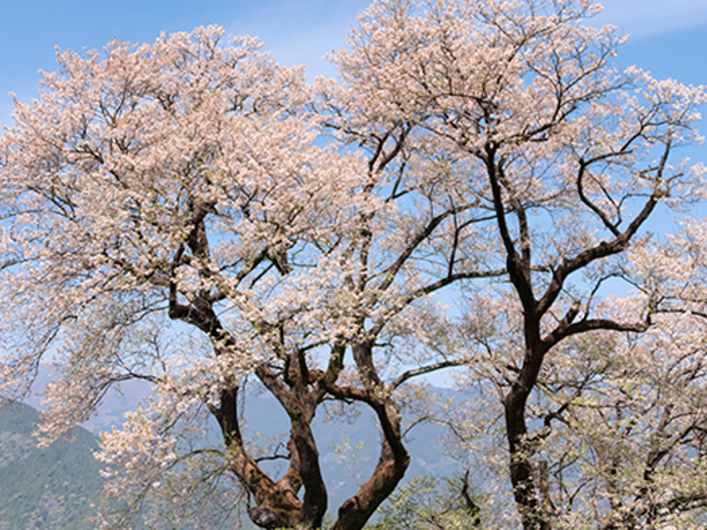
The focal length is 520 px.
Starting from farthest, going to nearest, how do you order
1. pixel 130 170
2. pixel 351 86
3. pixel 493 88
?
1. pixel 351 86
2. pixel 130 170
3. pixel 493 88

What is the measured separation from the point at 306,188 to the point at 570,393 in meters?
8.78

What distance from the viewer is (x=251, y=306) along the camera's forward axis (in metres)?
8.91

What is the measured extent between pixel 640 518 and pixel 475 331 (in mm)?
5254

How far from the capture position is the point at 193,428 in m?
11.7

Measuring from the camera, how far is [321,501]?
39.0 feet

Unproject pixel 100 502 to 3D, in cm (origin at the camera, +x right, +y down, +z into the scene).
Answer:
(-570, 535, 1198)

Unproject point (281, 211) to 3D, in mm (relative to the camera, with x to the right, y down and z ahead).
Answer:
(-1436, -1082, 10331)

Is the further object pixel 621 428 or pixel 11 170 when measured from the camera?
pixel 11 170

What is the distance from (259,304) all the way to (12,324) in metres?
6.08

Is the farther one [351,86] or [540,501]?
[351,86]

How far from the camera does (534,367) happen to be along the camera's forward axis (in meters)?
11.4

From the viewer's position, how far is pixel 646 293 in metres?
10.4

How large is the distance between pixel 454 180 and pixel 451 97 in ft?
7.82

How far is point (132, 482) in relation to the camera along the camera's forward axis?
10050 millimetres

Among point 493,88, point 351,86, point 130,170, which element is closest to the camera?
point 493,88

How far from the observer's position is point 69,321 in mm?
11636

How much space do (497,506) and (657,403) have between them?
4367 millimetres

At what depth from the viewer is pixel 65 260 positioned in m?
11.1

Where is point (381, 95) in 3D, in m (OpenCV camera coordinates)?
(0.58, -3.53, 10.60)

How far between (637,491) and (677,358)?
2.64 meters

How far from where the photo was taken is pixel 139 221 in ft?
35.9

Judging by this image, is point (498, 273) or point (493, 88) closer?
point (493, 88)
